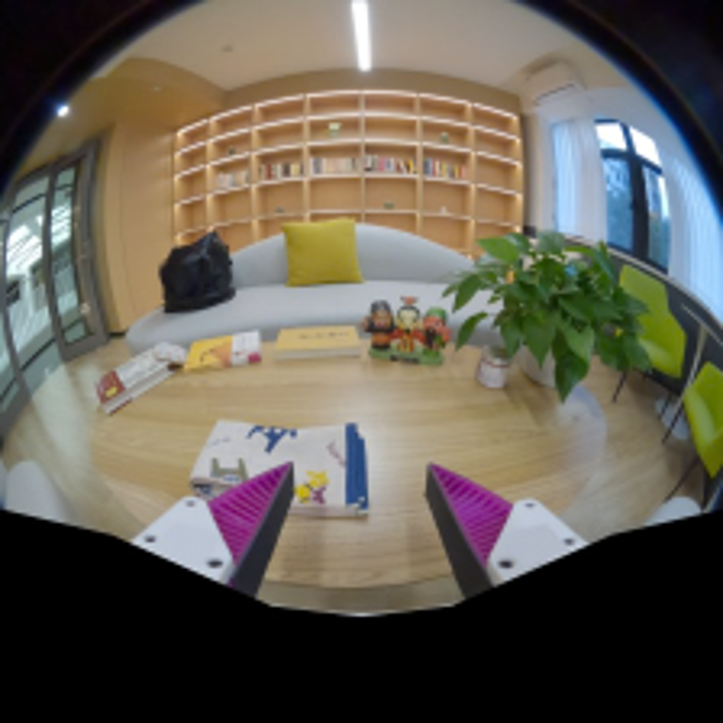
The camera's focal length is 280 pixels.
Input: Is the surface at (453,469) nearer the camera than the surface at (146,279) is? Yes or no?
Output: yes
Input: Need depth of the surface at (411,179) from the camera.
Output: The distance between the lens and the surface at (411,179) is 2.46 m.
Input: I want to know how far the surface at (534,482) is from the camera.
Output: The photo places the surface at (534,482) at a depth of 0.34 m.
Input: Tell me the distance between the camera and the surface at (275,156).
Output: The distance from the camera to the surface at (275,156) is 2.36 m.
